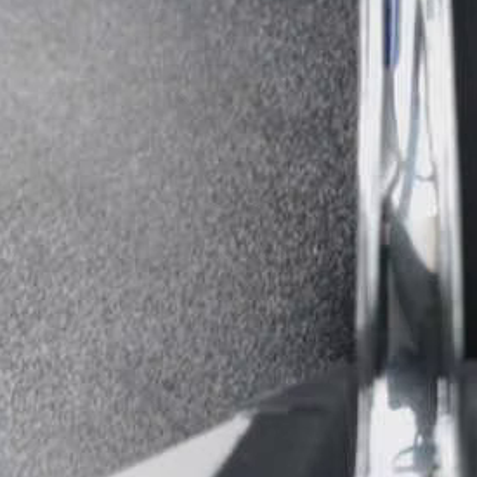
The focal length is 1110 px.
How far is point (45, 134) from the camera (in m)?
0.160
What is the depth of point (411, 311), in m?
0.145
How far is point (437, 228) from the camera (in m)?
0.144
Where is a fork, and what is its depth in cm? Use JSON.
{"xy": [406, 278], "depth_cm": 14.5}
